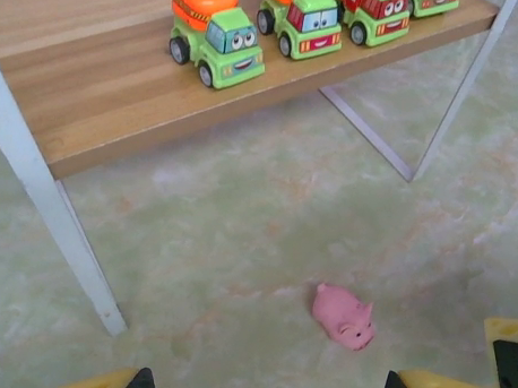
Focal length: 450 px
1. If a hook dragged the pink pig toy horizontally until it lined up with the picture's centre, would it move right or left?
Left
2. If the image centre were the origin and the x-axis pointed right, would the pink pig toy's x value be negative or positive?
Positive
